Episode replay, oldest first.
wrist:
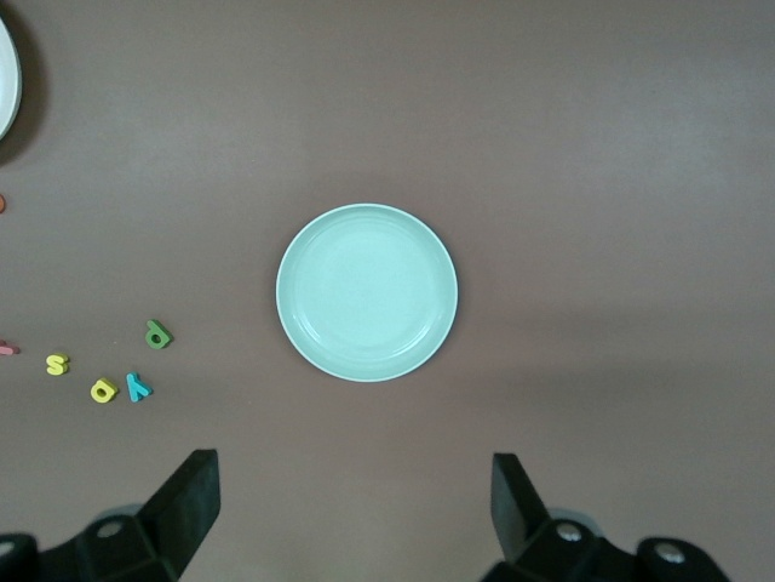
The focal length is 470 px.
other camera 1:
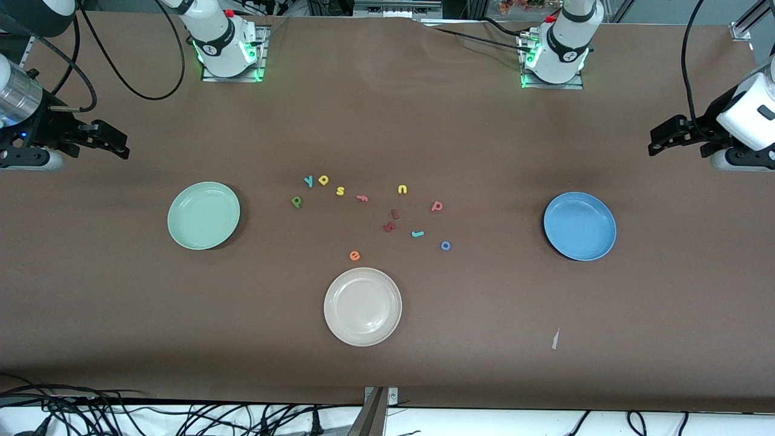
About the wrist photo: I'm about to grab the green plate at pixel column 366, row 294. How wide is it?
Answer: 0.199 m.
